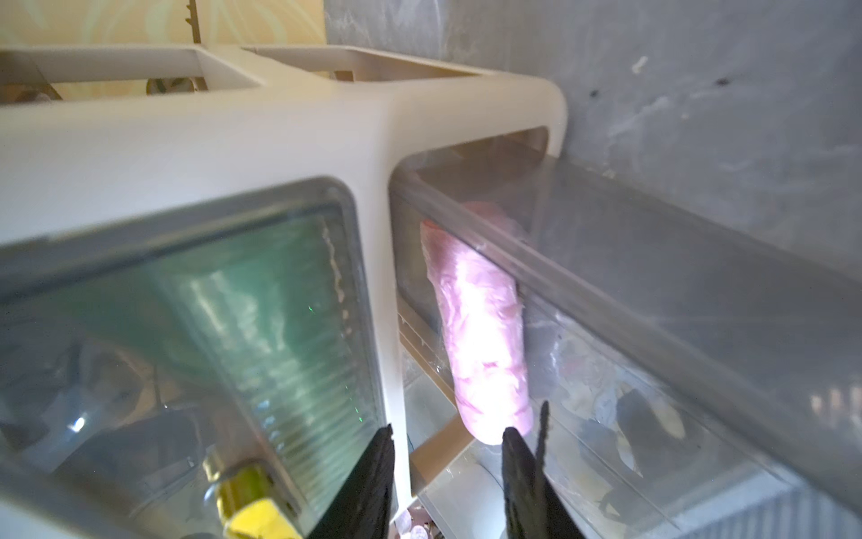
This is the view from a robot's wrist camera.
how far is the pink roll @ 474,289 in front of gripper along the direction its pointing
I need it in cm. Answer: About 3.9cm
Tell me the horizontal and vertical moves to align the end effector with the pink roll @ 474,289. I need it in cm. Answer: Right by 1.2cm, up by 3.0cm
